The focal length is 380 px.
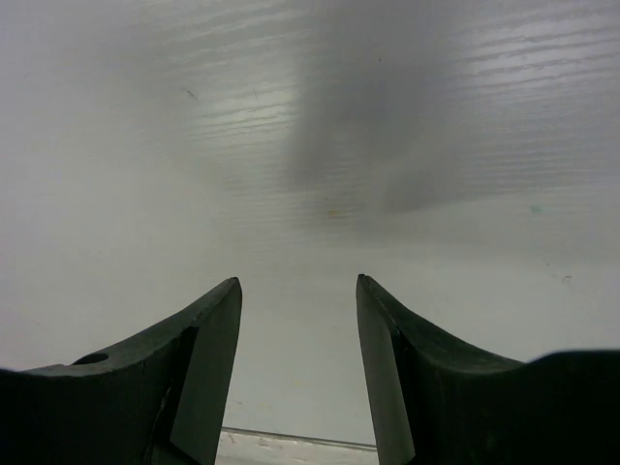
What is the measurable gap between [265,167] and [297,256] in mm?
55

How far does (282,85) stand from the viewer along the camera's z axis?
0.138m

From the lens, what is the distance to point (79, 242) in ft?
0.752

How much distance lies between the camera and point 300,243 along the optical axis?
19.2cm

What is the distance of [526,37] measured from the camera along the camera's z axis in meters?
0.113

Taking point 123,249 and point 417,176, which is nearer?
point 417,176

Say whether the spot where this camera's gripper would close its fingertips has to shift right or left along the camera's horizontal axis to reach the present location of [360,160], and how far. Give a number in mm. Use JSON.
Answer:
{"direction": "right", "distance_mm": 25}

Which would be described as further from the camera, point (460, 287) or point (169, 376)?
point (460, 287)

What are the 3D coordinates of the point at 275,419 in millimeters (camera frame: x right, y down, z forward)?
(-35, 179, 369)

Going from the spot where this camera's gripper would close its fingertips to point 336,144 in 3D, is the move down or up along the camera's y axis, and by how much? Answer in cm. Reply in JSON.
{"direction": "up", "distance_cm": 5.5}

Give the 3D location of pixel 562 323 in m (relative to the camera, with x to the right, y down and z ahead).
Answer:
(0.129, 0.045, 0.195)

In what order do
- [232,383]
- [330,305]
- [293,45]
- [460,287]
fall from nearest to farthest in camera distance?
[293,45], [460,287], [330,305], [232,383]

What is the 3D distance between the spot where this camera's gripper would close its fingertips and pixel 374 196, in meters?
0.050

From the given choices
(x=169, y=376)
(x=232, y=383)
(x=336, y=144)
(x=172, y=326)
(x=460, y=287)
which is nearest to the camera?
(x=169, y=376)

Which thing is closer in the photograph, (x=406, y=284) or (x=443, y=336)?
(x=443, y=336)

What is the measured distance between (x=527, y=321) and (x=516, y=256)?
0.050 metres

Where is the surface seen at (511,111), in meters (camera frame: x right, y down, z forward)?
(0.067, -0.042, 0.128)

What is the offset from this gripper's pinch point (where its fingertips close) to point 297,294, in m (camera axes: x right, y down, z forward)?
(-0.003, 0.015, 0.073)

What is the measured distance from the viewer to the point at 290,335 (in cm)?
25.5

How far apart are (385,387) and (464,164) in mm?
94

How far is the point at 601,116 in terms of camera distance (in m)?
0.124

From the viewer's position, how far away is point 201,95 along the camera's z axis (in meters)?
0.147

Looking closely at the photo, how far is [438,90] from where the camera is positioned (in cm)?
12.8

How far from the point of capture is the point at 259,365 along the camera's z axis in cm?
29.4

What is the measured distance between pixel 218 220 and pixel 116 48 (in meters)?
0.084

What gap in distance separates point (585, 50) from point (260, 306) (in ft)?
0.644
